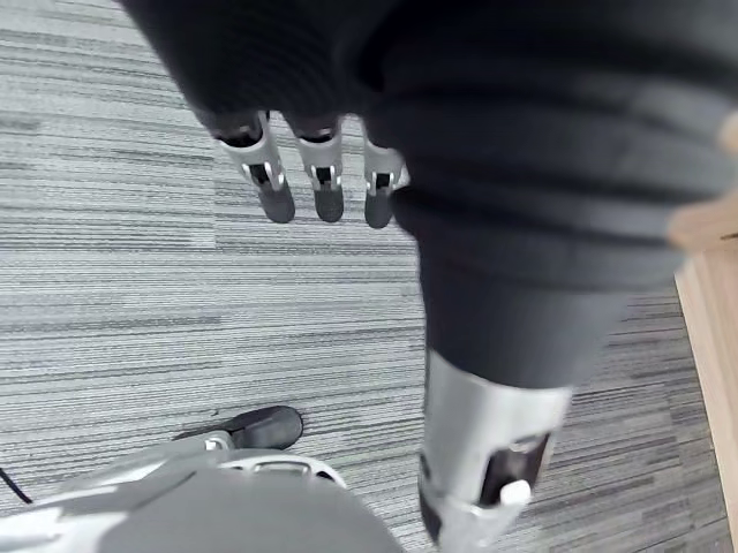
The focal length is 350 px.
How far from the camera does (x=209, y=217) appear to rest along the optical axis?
574 mm

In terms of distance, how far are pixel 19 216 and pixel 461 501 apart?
2.321ft

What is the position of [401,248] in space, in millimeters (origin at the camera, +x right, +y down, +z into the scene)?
(45, -73, 668)

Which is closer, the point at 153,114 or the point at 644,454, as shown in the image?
the point at 153,114

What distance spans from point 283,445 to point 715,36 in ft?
1.900

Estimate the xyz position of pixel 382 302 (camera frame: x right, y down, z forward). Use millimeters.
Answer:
(7, 30, 637)

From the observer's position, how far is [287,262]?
0.598 meters

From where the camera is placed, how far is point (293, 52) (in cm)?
4.6

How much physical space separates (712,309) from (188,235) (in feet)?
3.730

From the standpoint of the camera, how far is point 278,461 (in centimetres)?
22.5

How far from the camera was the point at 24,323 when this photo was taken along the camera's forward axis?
1.594 feet

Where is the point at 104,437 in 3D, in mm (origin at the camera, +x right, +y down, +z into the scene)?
(-388, 214, 491)

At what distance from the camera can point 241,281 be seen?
571mm

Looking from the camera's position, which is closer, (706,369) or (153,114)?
(153,114)

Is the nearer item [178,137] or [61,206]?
[61,206]

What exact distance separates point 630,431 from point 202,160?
3.314 feet

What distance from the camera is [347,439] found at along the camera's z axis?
0.581 meters

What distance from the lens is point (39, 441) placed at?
0.468 meters

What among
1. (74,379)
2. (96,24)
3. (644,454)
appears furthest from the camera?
(644,454)

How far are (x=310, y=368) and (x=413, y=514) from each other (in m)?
0.302

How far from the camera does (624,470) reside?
0.733 meters

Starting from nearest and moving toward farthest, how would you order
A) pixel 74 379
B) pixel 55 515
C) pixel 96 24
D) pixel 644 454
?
1. pixel 55 515
2. pixel 74 379
3. pixel 96 24
4. pixel 644 454

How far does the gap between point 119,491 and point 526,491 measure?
13.8 centimetres
